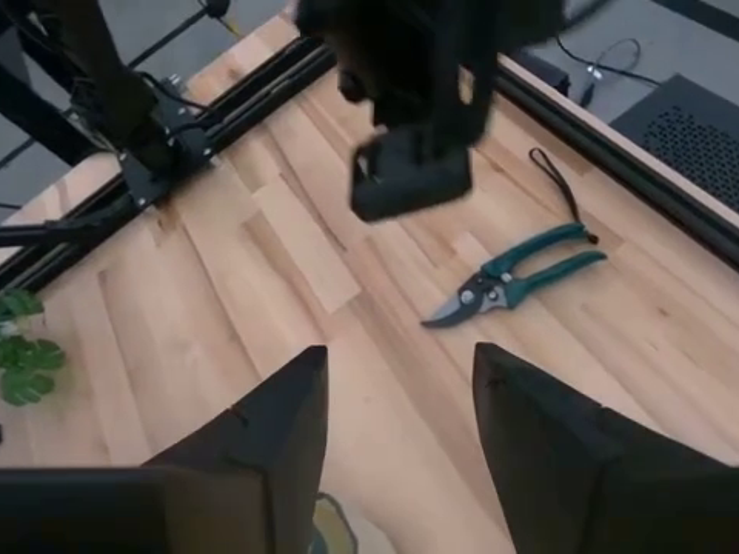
Measured from the camera, point (x=116, y=271) sits behind the shears at (x=491, y=287) by 17.7 cm.
Point (x=524, y=340) lies at a distance from the shears at (x=491, y=287) of about 5.6 cm.
The distance between the lens and point (x=10, y=140) is 244.0 cm.
